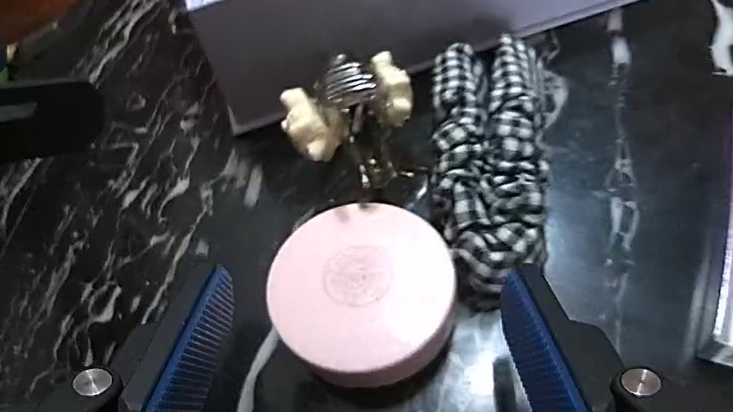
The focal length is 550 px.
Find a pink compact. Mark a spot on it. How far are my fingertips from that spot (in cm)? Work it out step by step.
Where the fingertips would meet: pixel (372, 277), depth ≈ 12.9 cm
Pink compact: pixel (366, 280), depth ≈ 13.8 cm
Ahead = object depth − fingertip depth = 13.8 − 12.9 = 0.9 cm
Right of the fingertips ≈ -0.2 cm
Down from the fingertips ≈ 0.3 cm
Total distance = √(ahead² + right² + down²) = √(0.9² + (-0.2)² + 0.3²) = 1.0 cm
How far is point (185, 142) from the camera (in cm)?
21.3
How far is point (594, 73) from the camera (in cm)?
20.4
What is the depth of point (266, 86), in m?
0.200
